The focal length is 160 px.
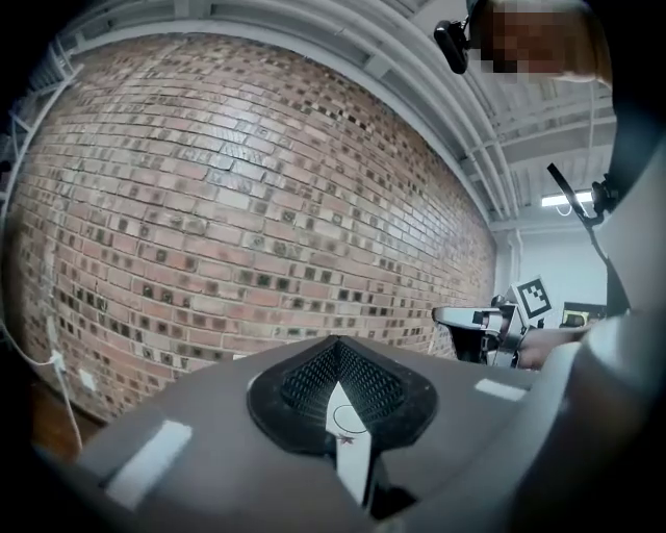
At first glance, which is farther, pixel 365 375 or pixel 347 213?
pixel 347 213

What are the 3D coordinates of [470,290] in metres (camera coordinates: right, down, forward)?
(1.555, 0.305, 1.443)

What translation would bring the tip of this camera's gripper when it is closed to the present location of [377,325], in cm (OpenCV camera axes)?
(21.2, 26.1, 65.0)

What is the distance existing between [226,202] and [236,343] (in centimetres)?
48.5

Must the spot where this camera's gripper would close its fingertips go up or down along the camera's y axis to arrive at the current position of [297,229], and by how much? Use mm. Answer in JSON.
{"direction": "up", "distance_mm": 182}

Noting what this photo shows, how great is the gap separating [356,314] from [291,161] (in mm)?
707

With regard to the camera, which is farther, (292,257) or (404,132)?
(404,132)

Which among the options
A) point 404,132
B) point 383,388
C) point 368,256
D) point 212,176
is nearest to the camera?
point 383,388

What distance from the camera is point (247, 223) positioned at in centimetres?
48.1

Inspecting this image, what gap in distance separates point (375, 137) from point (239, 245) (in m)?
0.899

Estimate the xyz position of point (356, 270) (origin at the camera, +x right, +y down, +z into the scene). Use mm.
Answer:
(98, 26, 689)

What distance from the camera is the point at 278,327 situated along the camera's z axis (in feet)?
1.760

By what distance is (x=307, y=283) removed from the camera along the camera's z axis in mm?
587

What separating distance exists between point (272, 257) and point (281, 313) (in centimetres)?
20.7

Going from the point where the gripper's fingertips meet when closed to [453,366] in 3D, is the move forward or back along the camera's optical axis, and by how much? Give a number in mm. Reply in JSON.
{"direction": "back", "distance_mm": 49}

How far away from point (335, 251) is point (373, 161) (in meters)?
0.534

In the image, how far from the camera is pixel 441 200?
42.17 inches

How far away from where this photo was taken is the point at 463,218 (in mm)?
1309

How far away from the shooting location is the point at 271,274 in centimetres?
52.4

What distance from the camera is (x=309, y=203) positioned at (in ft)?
1.908

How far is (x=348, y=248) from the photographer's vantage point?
0.666 meters

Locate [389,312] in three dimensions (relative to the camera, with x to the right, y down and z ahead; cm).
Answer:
(29.8, 26.2, 79.7)

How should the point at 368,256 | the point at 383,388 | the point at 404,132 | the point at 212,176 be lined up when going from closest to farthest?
1. the point at 383,388
2. the point at 212,176
3. the point at 368,256
4. the point at 404,132

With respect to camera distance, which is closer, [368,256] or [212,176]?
[212,176]

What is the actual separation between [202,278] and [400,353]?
572 mm

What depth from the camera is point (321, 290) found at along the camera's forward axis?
613 millimetres

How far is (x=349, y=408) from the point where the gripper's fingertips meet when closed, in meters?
0.433
